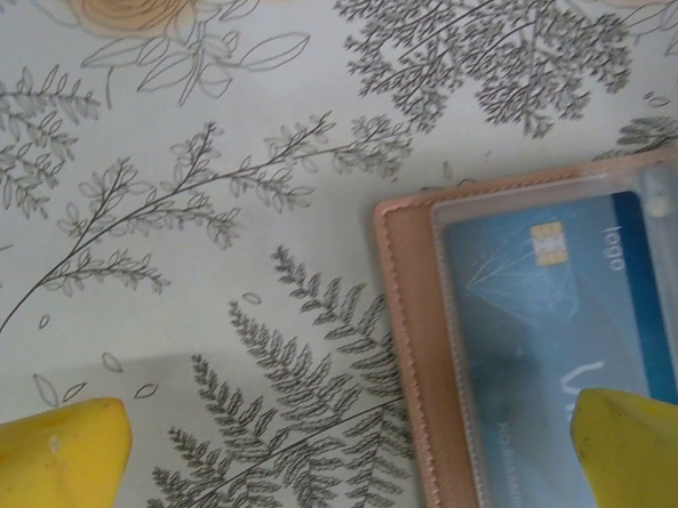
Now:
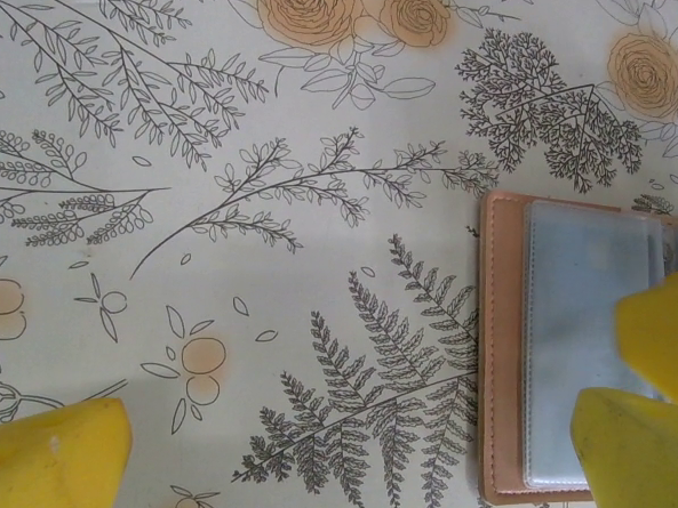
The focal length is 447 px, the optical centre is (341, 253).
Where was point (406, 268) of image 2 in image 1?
[299, 286]
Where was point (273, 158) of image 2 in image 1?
[119, 184]
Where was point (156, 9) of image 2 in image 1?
out of view
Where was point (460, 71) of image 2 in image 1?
[342, 9]
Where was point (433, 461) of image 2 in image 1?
[362, 505]
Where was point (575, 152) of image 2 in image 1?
[523, 81]
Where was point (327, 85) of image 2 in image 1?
[169, 76]
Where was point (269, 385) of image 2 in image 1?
[157, 443]
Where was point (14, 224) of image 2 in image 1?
out of view
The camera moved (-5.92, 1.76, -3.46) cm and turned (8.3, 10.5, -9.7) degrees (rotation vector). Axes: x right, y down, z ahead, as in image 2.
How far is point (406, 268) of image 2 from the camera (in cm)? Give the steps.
Match in image 1: (299, 286)
Lens distortion: small
Corrected for the turn = (299, 286) rotated by (-8.3, -10.5, 9.7) degrees = (201, 339)
Parallax in x = 201 − 406 = -205 px
Pixels from centre = 201 − 341 = -140 px
Depth = (focal length × move right − pixels from centre × move ahead) ÷ parallax = (447 × (-5.92) − (-140) × (-3.46)) ÷ (-205) = (-2646.24 − 484.4) ÷ (-205) = -3130.64 ÷ (-205) = 15.3 cm
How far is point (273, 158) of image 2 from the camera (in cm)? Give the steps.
Match in image 1: (119, 184)
Lens distortion: small
Corrected for the turn = (119, 184) rotated by (-8.3, -10.5, 9.7) degrees = (23, 198)
Parallax in x = 23 − 273 = -250 px
Pixels from centre = 23 − 341 = -318 px
Depth = (focal length × move right − pixels from centre × move ahead) ÷ parallax = (447 × (-5.92) − (-318) × (-3.46)) ÷ (-250) = (-2646.24 − 1100.28) ÷ (-250) = -3746.52 ÷ (-250) = 15.0 cm
